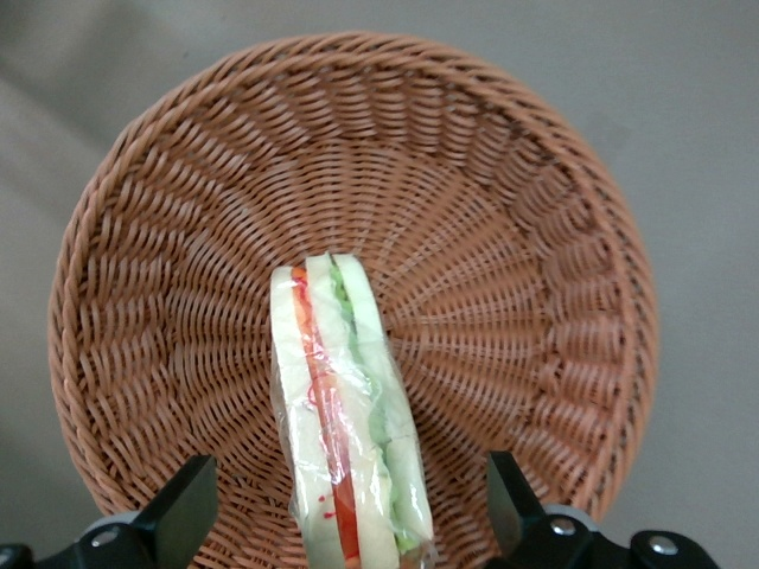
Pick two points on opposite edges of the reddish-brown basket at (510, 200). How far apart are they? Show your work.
True size: about 29.2 cm
Opposite edges: (50, 301), (655, 301)
Size in pixels = 655 - 50 = 605 px
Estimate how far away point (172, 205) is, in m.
0.250
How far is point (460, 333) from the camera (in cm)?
25.8
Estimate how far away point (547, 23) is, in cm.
26.9
